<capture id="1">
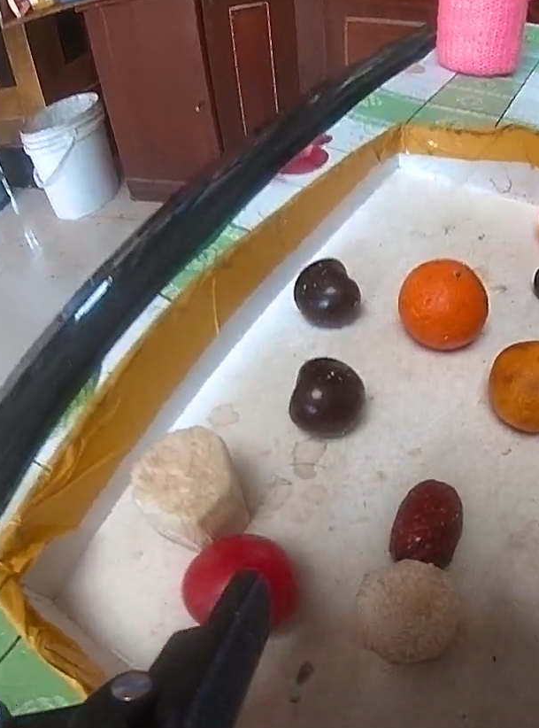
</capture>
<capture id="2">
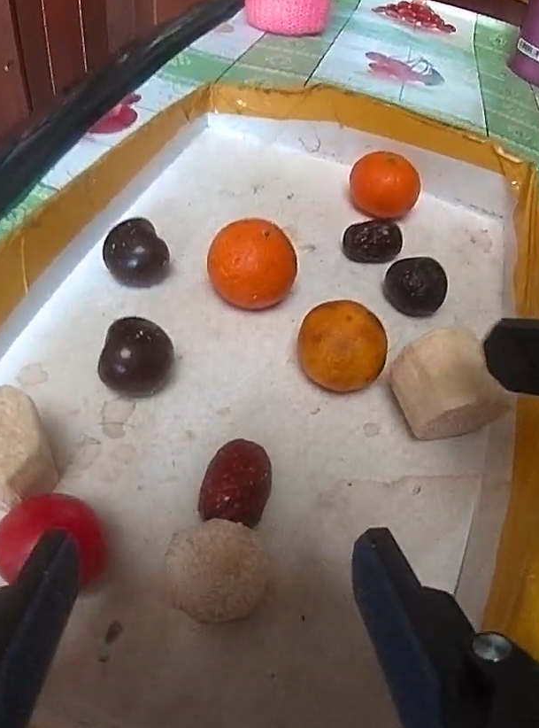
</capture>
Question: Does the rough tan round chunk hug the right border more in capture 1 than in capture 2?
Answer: yes

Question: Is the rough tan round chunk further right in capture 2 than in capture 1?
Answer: no

